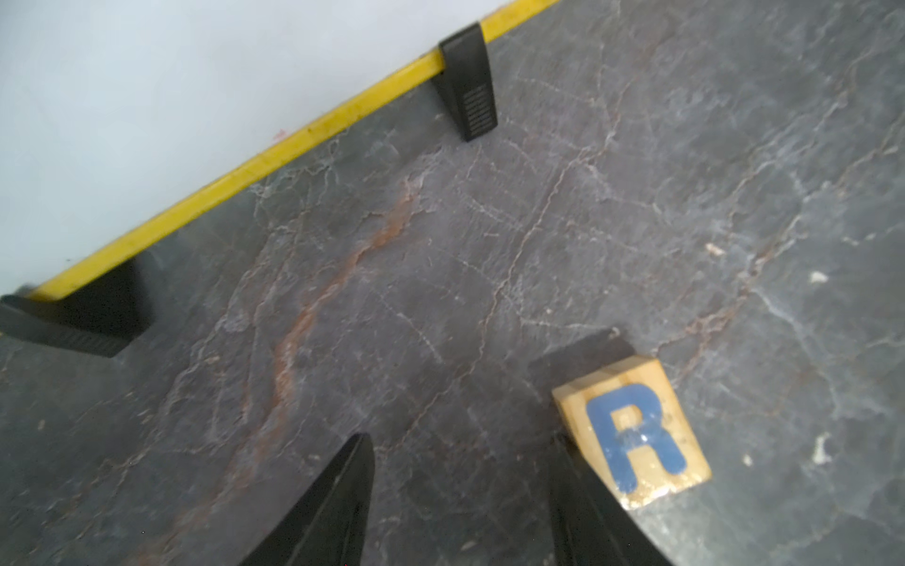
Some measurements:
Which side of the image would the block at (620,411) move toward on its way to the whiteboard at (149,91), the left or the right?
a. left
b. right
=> a.
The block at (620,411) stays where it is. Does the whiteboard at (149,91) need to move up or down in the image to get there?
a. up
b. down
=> b.
